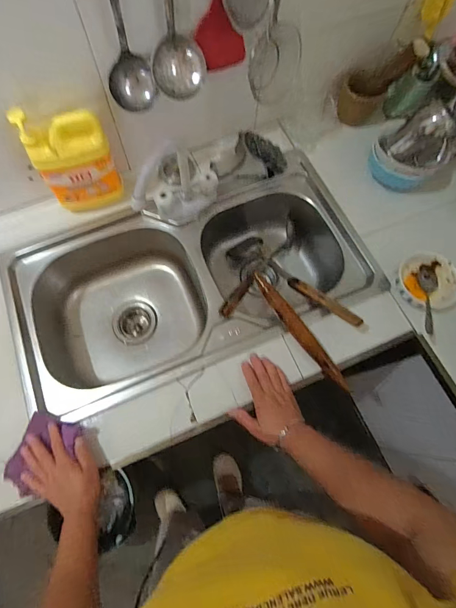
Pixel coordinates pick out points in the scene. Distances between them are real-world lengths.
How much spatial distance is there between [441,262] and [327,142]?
0.389m

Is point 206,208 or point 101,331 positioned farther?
point 101,331

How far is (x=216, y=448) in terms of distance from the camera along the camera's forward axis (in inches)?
52.03

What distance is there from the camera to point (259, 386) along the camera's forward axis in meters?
0.629

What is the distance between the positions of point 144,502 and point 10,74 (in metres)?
1.261

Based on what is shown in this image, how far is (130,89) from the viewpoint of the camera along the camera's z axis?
563 millimetres

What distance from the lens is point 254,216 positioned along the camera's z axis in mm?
908

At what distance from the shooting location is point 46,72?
1.756 feet

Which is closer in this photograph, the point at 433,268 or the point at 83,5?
the point at 83,5

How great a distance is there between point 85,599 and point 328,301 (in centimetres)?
57.0

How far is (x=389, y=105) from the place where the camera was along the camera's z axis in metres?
0.830

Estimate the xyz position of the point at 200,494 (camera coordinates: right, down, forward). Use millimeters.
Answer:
(-104, 679, 1277)

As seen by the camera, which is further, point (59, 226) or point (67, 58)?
point (59, 226)

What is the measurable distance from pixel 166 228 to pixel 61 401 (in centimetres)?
41.7

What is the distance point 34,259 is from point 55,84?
0.350 metres

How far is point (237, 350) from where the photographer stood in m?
0.667

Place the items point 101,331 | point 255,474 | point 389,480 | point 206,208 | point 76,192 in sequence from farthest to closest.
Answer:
point 255,474 → point 101,331 → point 206,208 → point 76,192 → point 389,480

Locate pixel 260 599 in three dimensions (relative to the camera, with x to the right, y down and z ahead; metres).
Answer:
(0.023, 0.224, 0.281)

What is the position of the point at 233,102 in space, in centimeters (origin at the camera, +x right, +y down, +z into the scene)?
(1.1, -45.0, 74.3)

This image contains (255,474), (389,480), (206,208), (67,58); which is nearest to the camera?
(389,480)

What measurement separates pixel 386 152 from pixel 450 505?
2.882 feet

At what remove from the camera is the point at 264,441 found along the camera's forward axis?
60.1 centimetres

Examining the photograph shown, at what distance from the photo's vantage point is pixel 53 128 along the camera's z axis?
55.9cm
